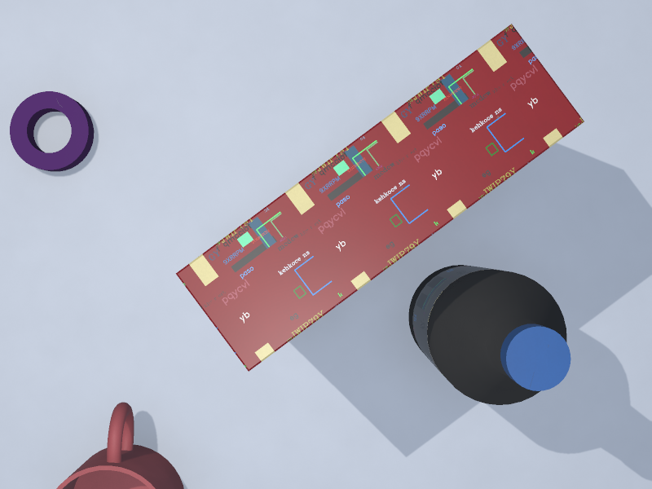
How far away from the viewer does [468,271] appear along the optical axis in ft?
2.243

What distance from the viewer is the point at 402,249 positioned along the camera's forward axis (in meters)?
0.538

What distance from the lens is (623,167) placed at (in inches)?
32.28

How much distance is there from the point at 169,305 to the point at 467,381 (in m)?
0.282

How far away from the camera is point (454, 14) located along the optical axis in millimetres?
820

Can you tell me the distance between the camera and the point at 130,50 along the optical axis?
82.0 centimetres

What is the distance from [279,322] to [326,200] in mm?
63

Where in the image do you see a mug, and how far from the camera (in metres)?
(124,461), 0.758 metres

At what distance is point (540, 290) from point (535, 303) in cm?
2.3

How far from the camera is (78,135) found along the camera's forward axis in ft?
2.627

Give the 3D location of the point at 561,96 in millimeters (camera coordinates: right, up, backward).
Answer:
(113, 71, -538)

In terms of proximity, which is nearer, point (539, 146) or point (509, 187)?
point (539, 146)

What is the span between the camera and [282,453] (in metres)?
0.820

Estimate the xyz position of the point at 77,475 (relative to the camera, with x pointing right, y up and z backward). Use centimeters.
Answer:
(-16.5, -15.3, -74.0)

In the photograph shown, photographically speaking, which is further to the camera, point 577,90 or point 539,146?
point 577,90

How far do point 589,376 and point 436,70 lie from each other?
250 mm

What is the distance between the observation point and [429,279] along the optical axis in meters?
0.786

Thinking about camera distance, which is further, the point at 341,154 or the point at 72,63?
the point at 72,63

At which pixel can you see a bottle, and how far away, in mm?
[491,332], 575 mm
